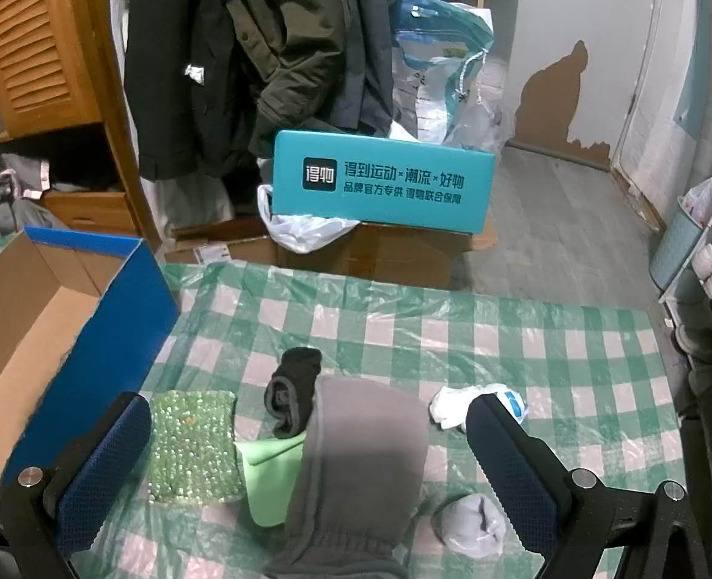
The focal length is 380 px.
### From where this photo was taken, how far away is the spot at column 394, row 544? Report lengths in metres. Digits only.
0.200

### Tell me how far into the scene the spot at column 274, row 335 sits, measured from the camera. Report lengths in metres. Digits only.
0.382

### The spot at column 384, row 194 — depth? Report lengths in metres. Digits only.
0.567

